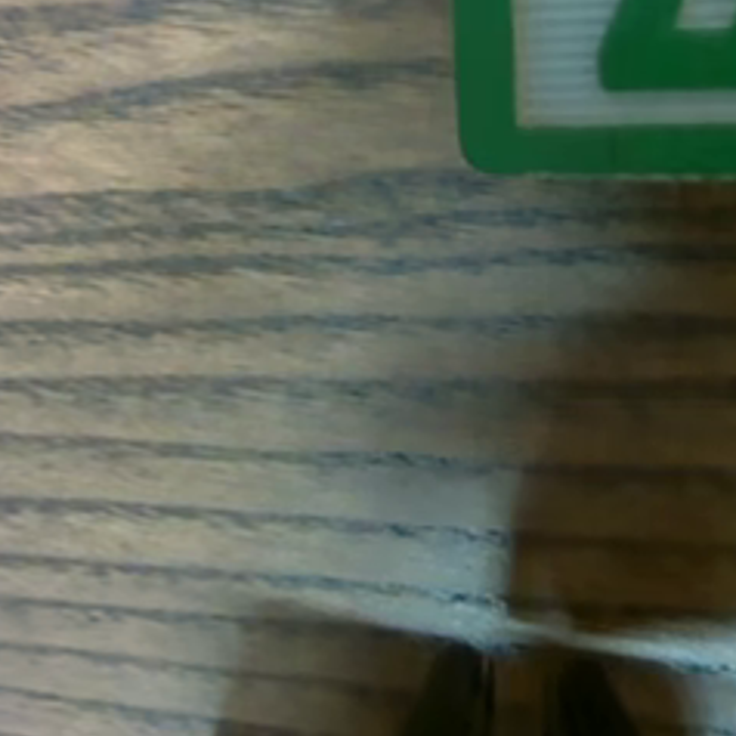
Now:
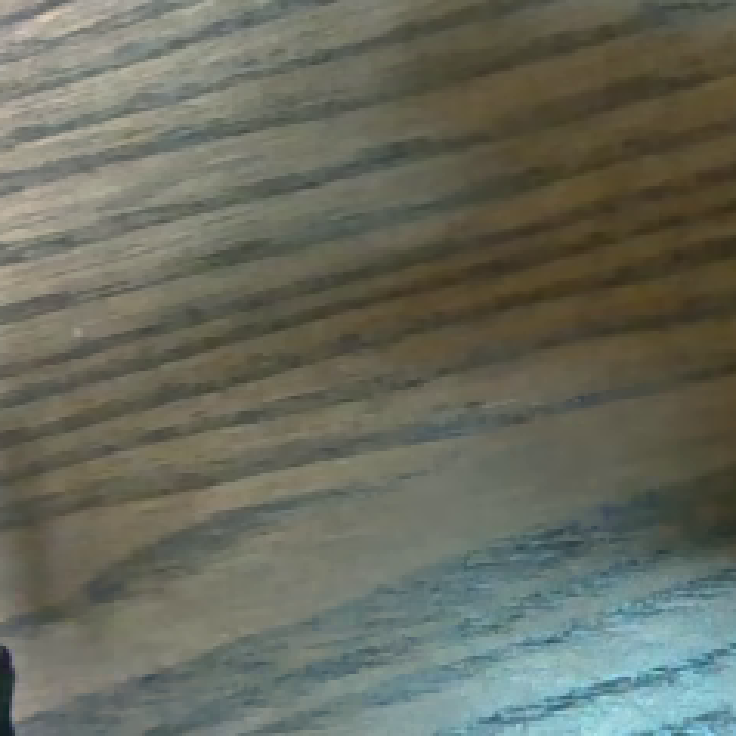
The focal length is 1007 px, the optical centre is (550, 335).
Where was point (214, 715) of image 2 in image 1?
out of view
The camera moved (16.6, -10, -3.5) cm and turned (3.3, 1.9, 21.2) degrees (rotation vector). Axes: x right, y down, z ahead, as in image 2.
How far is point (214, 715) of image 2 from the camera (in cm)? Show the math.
Match in image 1: out of view, so can't triangulate
Estimated depth: about 10.8 cm
